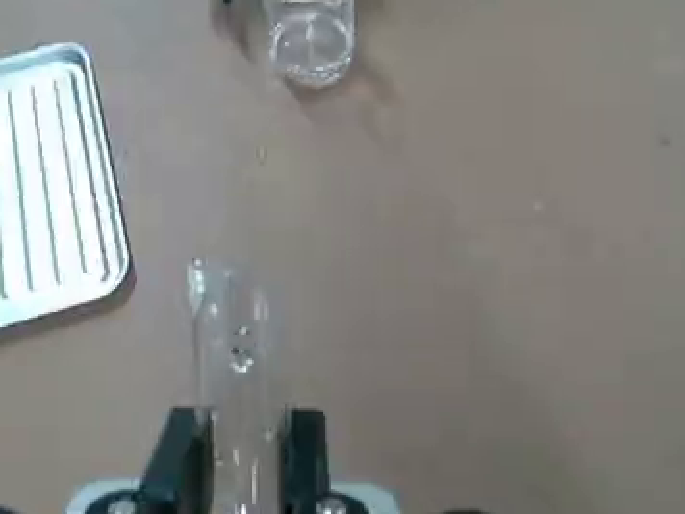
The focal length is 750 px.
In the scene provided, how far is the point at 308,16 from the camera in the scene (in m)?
0.560

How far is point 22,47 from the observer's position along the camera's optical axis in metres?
0.635

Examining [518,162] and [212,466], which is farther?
[518,162]

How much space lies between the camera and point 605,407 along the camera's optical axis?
479 mm

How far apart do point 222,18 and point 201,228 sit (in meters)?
0.219

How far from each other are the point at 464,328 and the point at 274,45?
10.78 inches

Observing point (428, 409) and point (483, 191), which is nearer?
point (428, 409)

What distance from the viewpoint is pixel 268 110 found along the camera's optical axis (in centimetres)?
59.7

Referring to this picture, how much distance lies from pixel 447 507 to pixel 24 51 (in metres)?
0.509

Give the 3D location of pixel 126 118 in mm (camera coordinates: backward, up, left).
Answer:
(-594, 113, 177)

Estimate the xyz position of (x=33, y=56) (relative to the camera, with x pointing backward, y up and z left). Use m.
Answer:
(-0.616, 0.173, 0.267)

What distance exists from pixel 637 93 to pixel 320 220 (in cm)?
27.6

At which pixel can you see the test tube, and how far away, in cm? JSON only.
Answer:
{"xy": [229, 389], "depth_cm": 14.4}

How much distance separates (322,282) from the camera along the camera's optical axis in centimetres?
52.2

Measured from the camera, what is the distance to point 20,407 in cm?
47.8

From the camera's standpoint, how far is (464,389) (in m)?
0.484

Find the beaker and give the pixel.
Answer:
(308,14)

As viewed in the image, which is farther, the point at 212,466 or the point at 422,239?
the point at 422,239

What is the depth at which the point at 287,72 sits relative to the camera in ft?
2.003
